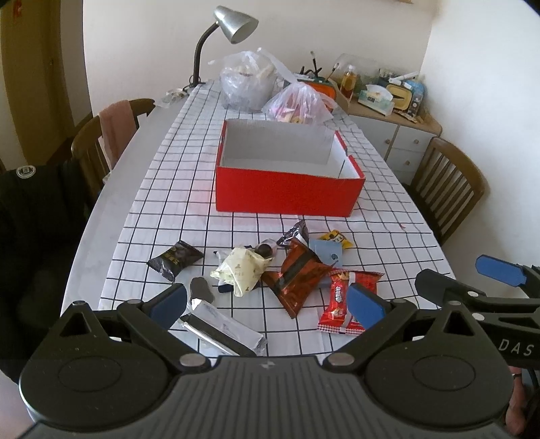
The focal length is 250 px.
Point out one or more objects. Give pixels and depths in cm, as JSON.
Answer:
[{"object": "checked cloth", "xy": [371, 216], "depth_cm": 52.9}, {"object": "table", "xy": [111, 216], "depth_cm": 43.8}, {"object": "box", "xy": [287, 194], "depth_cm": 45.5}]

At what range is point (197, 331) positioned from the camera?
292 mm

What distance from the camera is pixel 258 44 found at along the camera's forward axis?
3.182 feet

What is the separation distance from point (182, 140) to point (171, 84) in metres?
0.635

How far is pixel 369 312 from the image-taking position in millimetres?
106

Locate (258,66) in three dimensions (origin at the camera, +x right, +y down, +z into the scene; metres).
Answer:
(-0.033, -0.555, 0.757)

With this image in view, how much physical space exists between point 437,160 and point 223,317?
1275 mm

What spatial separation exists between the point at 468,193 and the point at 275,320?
105.9 centimetres

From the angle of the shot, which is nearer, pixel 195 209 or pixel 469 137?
pixel 195 209

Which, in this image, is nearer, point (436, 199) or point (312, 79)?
point (312, 79)

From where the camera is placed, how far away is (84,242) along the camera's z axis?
384 mm

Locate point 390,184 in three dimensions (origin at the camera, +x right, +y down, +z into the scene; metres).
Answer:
(0.341, -0.114, 0.636)

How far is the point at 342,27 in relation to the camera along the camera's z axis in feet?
3.031

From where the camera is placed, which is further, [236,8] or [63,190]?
[236,8]

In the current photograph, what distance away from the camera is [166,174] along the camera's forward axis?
547 millimetres

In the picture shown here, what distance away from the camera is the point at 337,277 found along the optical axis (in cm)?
35.7

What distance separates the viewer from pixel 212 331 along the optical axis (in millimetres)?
295

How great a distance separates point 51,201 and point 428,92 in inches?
70.23
